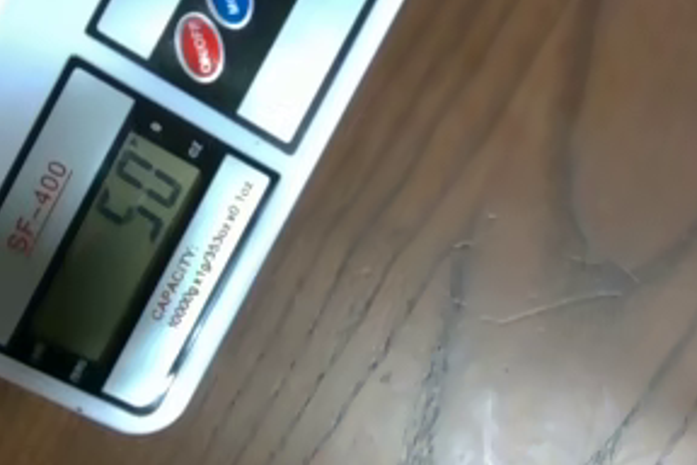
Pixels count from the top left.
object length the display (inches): 2.0
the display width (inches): 0.7
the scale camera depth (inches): 7.1
